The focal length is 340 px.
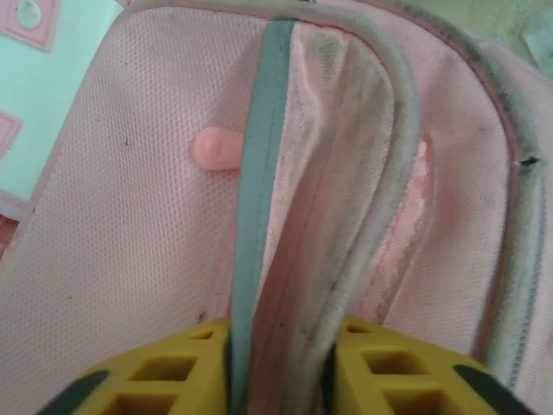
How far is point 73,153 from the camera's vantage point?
0.380 ft

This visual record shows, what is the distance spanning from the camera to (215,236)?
0.347 feet

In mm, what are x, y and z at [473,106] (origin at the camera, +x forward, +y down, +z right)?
(97, -29, 58)

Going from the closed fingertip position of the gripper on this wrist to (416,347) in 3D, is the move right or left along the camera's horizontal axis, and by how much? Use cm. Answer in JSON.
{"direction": "right", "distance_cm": 2.9}

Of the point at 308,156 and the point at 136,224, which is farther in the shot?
the point at 136,224

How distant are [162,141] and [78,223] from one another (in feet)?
0.132

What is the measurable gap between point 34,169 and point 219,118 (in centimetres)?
9.9

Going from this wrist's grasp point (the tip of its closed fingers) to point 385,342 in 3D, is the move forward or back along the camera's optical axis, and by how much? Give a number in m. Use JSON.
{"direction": "back", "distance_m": 0.022}

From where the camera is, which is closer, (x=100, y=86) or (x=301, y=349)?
(x=301, y=349)

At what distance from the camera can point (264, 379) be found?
0.265 ft

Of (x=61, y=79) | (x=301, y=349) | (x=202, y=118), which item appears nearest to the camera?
(x=301, y=349)

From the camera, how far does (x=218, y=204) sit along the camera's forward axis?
0.106 m

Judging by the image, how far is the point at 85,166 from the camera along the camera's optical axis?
11.5 centimetres

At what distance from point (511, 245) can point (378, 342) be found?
0.145ft

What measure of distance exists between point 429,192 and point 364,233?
0.030 m

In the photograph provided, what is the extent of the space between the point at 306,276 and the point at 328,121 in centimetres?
4.2

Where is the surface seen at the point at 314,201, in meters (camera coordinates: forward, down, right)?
(0.085, -0.001, 0.011)

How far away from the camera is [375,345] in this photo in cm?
7.1

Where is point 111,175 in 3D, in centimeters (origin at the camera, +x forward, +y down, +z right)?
(11.4, -1.0, -5.5)

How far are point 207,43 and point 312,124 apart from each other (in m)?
0.048

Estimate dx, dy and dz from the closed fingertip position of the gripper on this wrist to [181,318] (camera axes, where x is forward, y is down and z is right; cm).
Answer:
(1.3, 0.2, -3.0)

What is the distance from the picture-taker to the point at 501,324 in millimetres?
83

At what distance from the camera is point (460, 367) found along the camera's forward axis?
0.204ft

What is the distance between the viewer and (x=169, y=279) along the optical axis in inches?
4.26

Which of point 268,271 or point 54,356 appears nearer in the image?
point 268,271

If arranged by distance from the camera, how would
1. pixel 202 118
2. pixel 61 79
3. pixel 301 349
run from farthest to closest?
pixel 61 79, pixel 202 118, pixel 301 349

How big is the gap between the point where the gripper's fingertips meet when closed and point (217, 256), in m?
0.028
